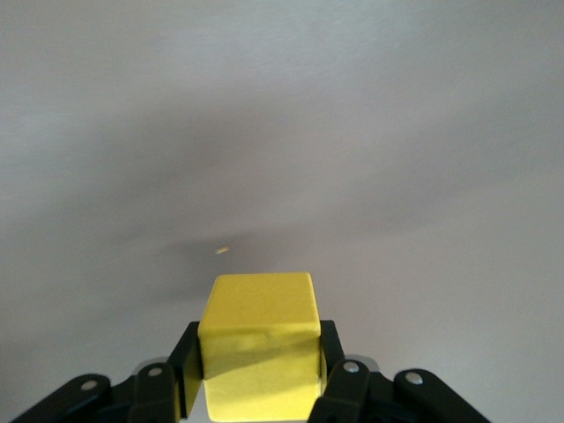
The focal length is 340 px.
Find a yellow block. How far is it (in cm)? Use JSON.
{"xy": [261, 344], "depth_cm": 13.8}
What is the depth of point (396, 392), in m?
0.105
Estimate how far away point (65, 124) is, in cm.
24.8
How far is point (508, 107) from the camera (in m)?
0.267
